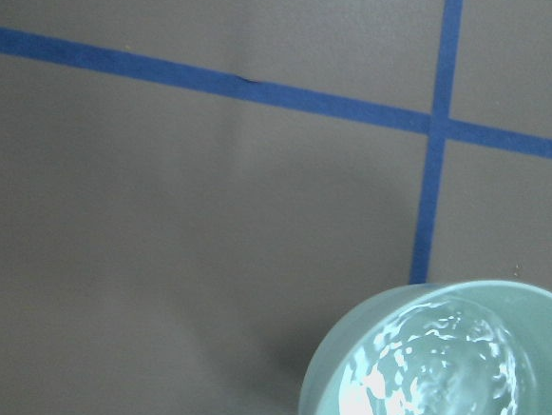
Is point <112, 251> more in the foreground than point <491, 182>? Write 1 for yes and 0 for no.

1

Distance between point <453, 171> and point <526, 38> please
(in centimeters) No need to be exact.

8 centimetres

Guess how far point <453, 171> is from the lens. (in centimeters) No need to be exact.

22 centimetres

How far does point <305, 56> sit from point <130, 144>? (in centimeters) No need to be exact.

9 centimetres

Depth estimate for point <130, 144>, please. (in centimeters) No need to be exact.

19 centimetres

